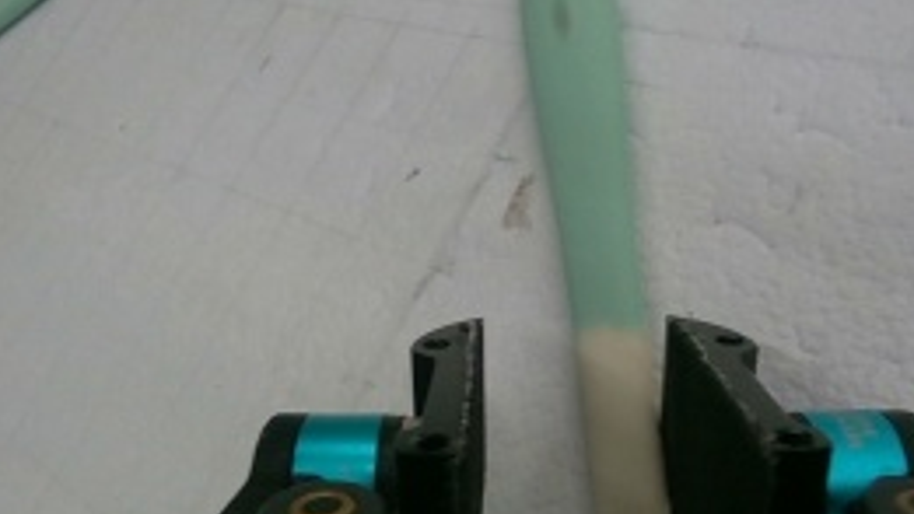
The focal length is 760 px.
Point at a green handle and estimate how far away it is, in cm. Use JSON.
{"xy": [572, 19], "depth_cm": 13.8}
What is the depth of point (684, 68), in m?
0.13
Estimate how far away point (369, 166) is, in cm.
15.2
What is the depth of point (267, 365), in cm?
14.4
